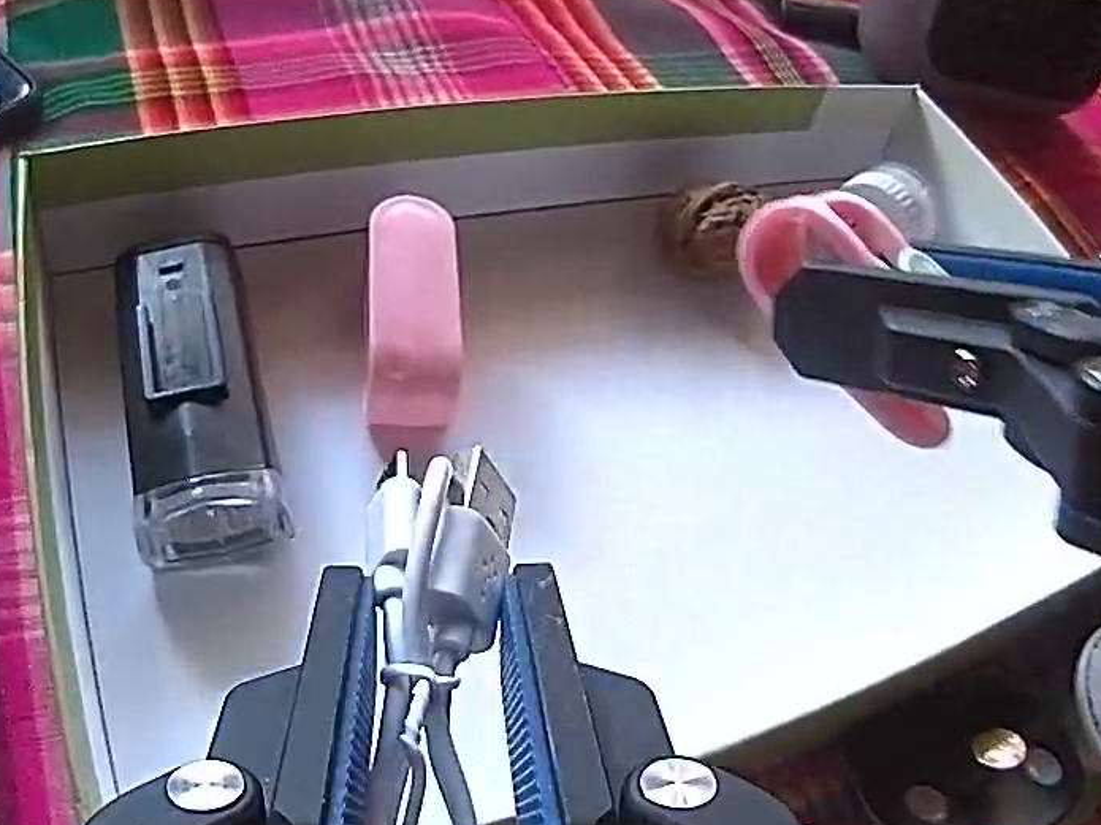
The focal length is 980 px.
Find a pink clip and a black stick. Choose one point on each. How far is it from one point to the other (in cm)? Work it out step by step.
Pink clip: pixel (415, 319), depth: about 18.3 cm
Black stick: pixel (194, 406), depth: about 16.5 cm
Offset in the image plane: about 4.1 cm
Depth offset = 18.3 - 16.5 = 1.8 cm
Total distance = sqrt(offset in the image plane^2 + depth offset^2) = sqrt(4.1^2 + 1.8^2) = 4.5 cm
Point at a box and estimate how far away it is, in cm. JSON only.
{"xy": [436, 136], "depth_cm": 21.4}
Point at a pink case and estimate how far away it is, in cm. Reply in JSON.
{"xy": [800, 239], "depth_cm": 14.9}
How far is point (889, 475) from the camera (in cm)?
20.2
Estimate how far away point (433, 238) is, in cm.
19.5
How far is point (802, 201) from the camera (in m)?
0.150
